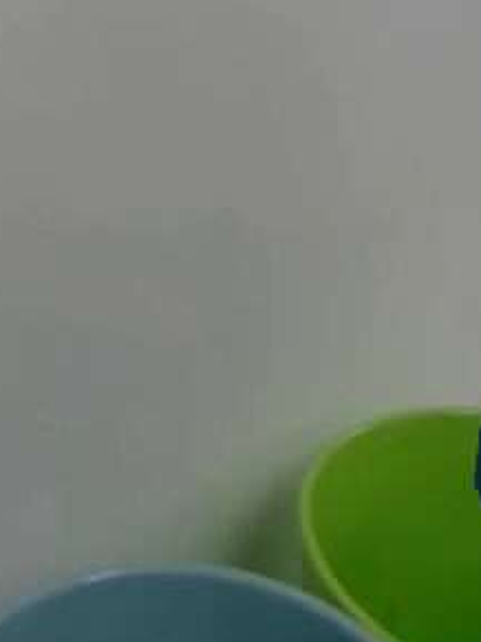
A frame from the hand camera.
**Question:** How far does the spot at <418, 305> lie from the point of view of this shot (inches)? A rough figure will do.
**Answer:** About 17 inches.

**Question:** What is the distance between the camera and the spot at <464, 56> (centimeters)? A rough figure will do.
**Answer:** Estimated at 38 centimeters.

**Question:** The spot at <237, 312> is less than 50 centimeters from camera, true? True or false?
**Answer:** true

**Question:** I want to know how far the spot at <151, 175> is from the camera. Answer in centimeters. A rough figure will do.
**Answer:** I'd estimate 28 centimeters.

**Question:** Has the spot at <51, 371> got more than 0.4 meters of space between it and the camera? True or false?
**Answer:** false

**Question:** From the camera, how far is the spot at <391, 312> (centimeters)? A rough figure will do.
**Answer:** That's 41 centimeters.

